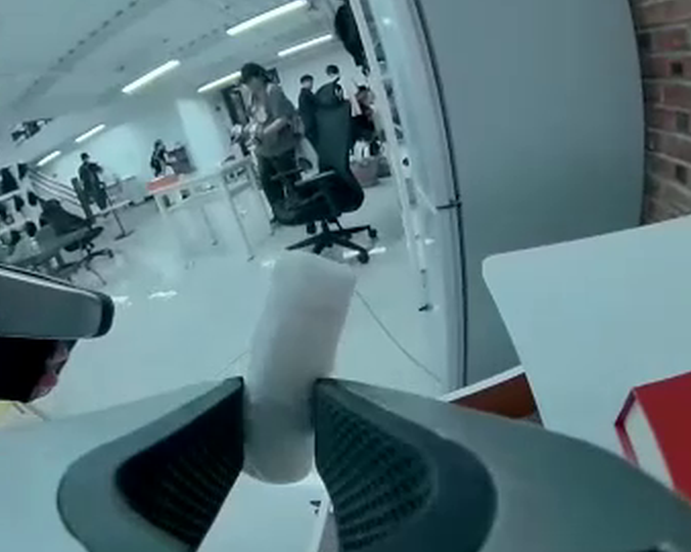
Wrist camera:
**Along the viewing direction, how far away is the surface at <489, 307>?
1) 0.84 metres 2) 0.49 metres**
1

**closest to cam between the surface at <313, 375> and the surface at <154, 13>?
1) the surface at <154, 13> 2) the surface at <313, 375>**
2

**In terms of distance from the camera, by what margin does the surface at <103, 283> exceed the surface at <180, 311>?
1) 1.08 metres 2) 0.67 metres**
2

**If I'm looking through this camera, how far away is the surface at <223, 252>?
1) 2.72 metres 2) 0.64 metres 3) 0.31 metres 4) 1.32 metres**
1

**Could you estimate how far the surface at <86, 31> is from the camera?
1) 1.24 metres 2) 2.10 metres 3) 3.54 metres 4) 5.99 metres**
2

**For the log: distance between the surface at <154, 13> and the surface at <223, 252>?
1) 4.28 metres 2) 2.97 metres 3) 2.07 metres**
2

